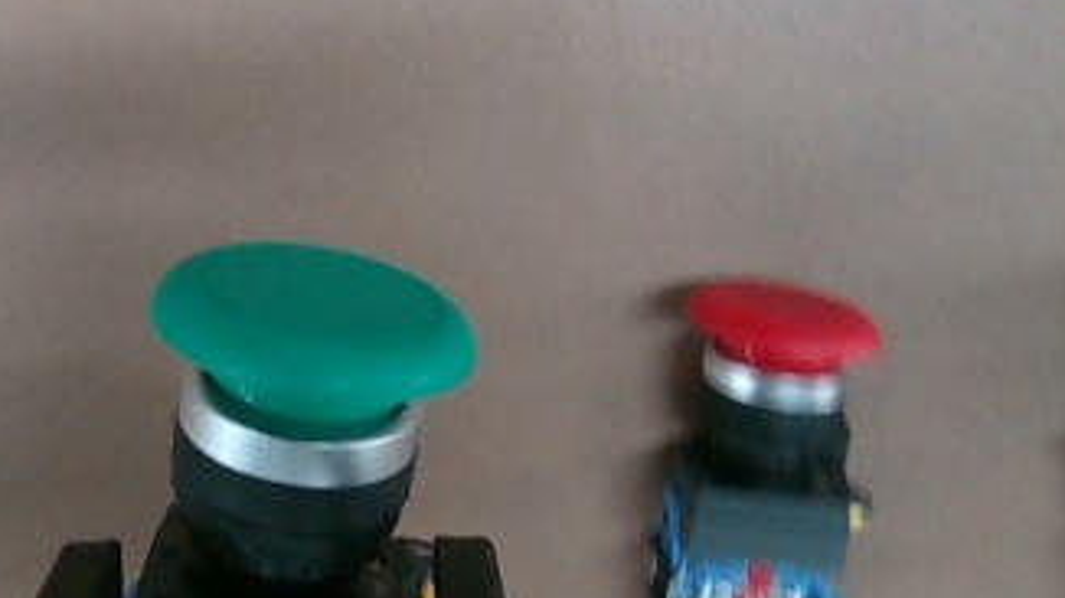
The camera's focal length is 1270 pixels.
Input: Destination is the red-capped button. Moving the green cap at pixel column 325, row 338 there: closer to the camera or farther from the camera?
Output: farther
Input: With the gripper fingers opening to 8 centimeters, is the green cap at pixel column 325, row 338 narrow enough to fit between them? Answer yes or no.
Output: yes
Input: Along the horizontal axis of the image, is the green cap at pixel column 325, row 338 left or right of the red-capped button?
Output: left
